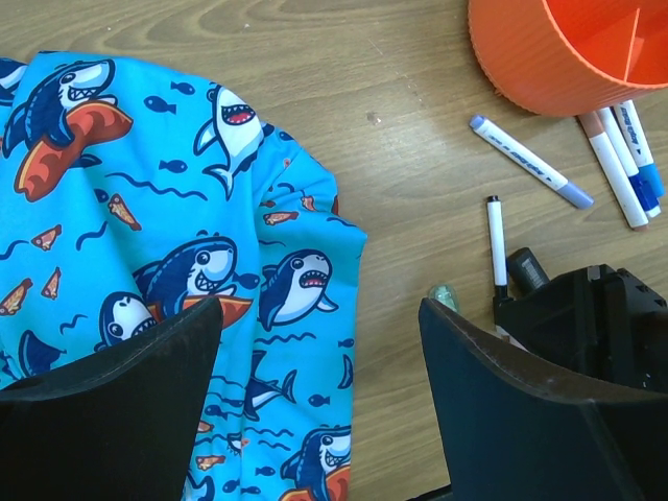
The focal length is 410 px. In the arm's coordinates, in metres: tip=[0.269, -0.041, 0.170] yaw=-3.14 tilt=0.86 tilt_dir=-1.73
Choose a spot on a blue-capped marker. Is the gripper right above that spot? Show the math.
Blue-capped marker: at (645, 167)
Spot straight below the gripper: (291, 276)
Gap right in the picture ≈ 0.296 m
Gap up in the picture ≈ 0.088 m
Picture right, in the arm's axes = (cos(yaw), sin(yaw)) = (cos(-3.14), sin(-3.14)) = (-1.000, -0.002)
Picture up, in the arm's axes = (-sin(yaw), cos(yaw)) = (0.002, -1.000)
Move = gap right * picture right + gap up * picture up = 0.296 * (-1.000, -0.002) + 0.088 * (0.002, -1.000) = (-0.296, -0.089) m
Target = tip + move = (0.269, -0.041) + (-0.296, -0.089) = (-0.027, -0.130) m
Distance to move = sqrt((-0.296)^2 + (-0.089)^2) = 0.309 m
Lined up (within 0.02 m)? 0.309 >= 0.02, so no
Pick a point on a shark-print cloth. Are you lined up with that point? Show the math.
Shark-print cloth: at (151, 197)
Spot straight below the gripper: (291, 276)
Gap right in the picture ≈ -0.086 m
Gap up in the picture ≈ 0.051 m
Picture right, in the arm's axes = (cos(yaw), sin(yaw)) = (cos(-3.14), sin(-3.14)) = (-1.000, -0.002)
Picture up, in the arm's axes = (-sin(yaw), cos(yaw)) = (0.002, -1.000)
Move = gap right * picture right + gap up * picture up = -0.086 * (-1.000, -0.002) + 0.051 * (0.002, -1.000) = (0.086, -0.051) m
Target = tip + move = (0.269, -0.041) + (0.086, -0.051) = (0.355, -0.092) m
Distance to move = sqrt(0.086^2 + (-0.051)^2) = 0.100 m
Lined up (within 0.02 m)? 0.100 >= 0.02, so no
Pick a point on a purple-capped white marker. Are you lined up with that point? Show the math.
Purple-capped white marker: at (483, 125)
Spot straight below the gripper: (291, 276)
Gap right in the picture ≈ 0.145 m
Gap up in the picture ≈ 0.113 m
Picture right, in the arm's axes = (cos(yaw), sin(yaw)) = (cos(-3.14), sin(-3.14)) = (-1.000, -0.002)
Picture up, in the arm's axes = (-sin(yaw), cos(yaw)) = (0.002, -1.000)
Move = gap right * picture right + gap up * picture up = 0.145 * (-1.000, -0.002) + 0.113 * (0.002, -1.000) = (-0.145, -0.113) m
Target = tip + move = (0.269, -0.041) + (-0.145, -0.113) = (0.124, -0.154) m
Distance to move = sqrt((-0.145)^2 + (-0.113)^2) = 0.184 m
Lined up (within 0.02 m)? 0.184 >= 0.02, so no
